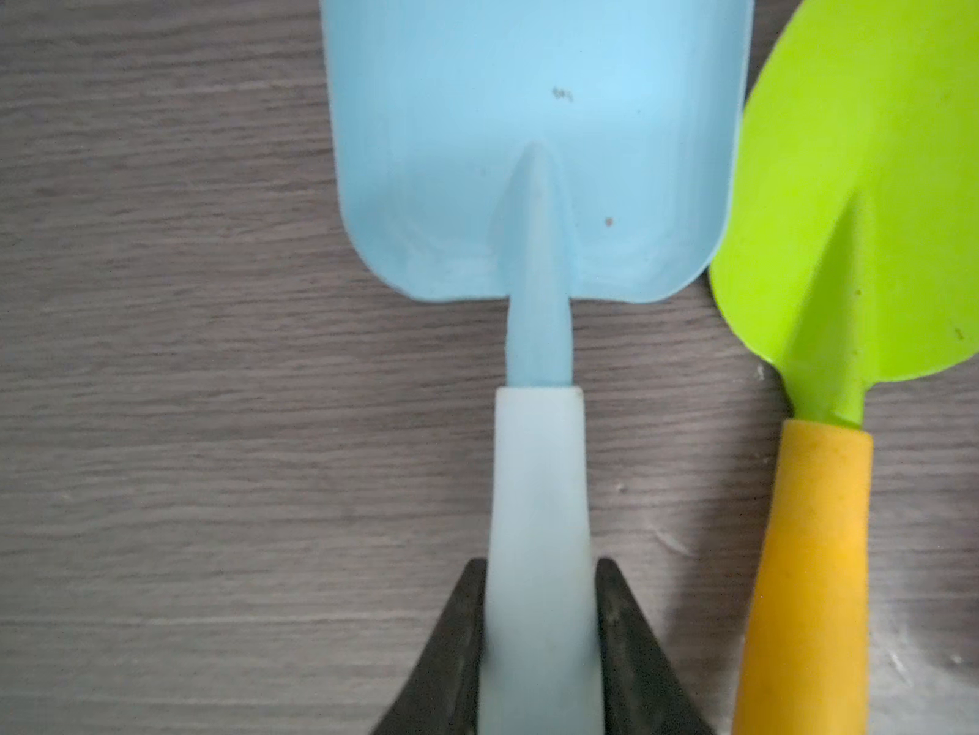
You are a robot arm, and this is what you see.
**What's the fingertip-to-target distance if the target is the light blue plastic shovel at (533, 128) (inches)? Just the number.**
3.9

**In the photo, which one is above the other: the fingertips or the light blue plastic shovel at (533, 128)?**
the light blue plastic shovel at (533, 128)

